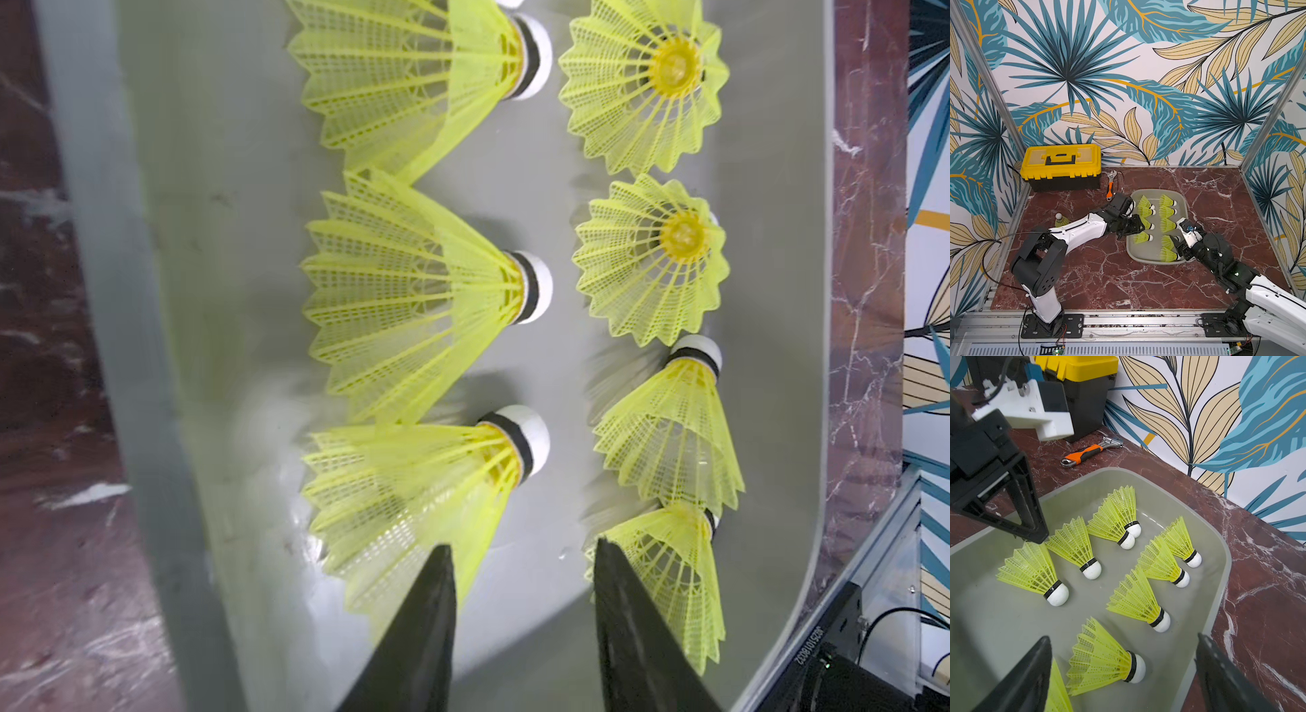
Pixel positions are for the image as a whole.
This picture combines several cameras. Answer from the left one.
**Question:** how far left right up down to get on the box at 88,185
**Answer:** The alignment correction needed for the box at 88,185 in the end effector's frame is 64 millimetres to the left and 73 millimetres up.

